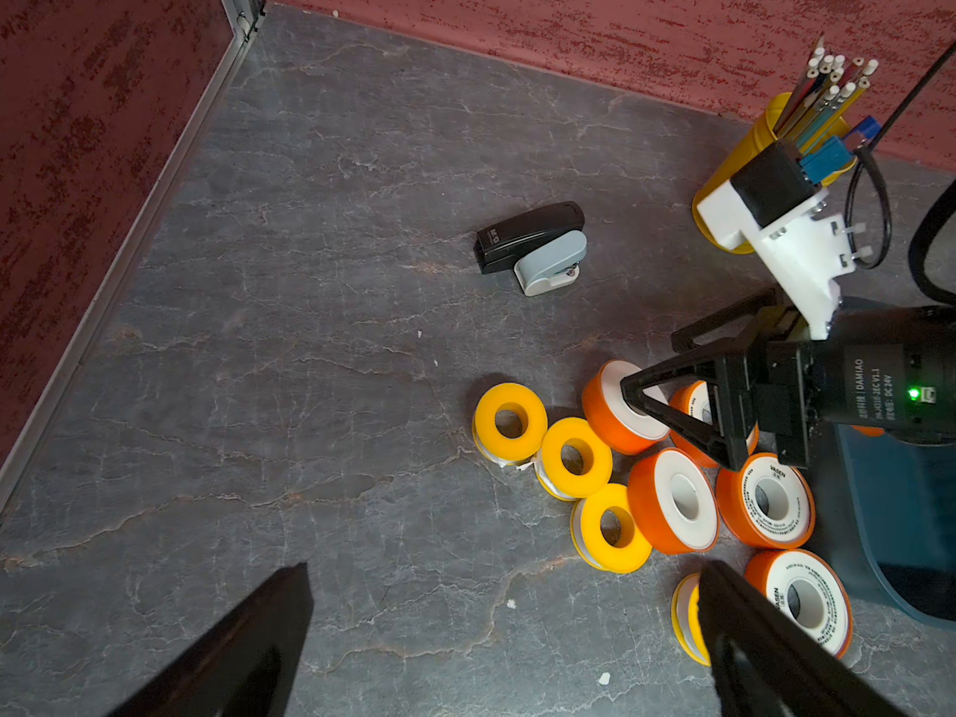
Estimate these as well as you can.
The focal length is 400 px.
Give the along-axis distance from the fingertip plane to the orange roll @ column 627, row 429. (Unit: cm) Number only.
18.4
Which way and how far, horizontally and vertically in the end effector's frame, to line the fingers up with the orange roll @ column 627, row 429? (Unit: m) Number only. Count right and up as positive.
[+0.095, -0.095]
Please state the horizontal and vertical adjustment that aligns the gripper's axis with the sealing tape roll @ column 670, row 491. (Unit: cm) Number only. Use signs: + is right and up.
[+12.4, -12.9]
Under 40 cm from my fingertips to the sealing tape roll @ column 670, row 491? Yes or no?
Yes.
